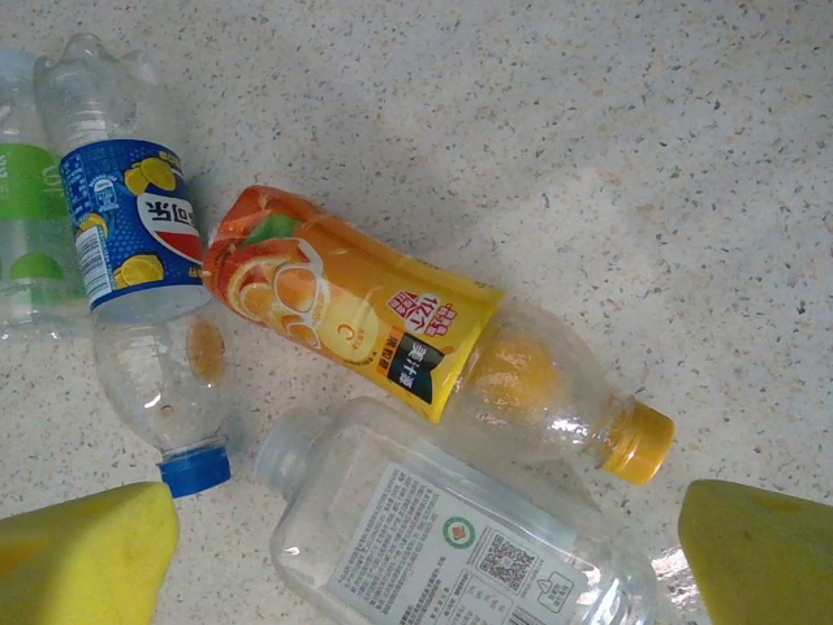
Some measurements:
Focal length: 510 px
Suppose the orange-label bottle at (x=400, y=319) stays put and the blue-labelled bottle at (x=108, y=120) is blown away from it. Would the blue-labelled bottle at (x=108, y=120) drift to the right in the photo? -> No.
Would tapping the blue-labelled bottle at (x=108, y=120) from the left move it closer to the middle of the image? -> Yes.
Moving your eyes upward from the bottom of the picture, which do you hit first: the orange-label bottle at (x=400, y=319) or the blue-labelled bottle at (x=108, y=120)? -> The orange-label bottle.
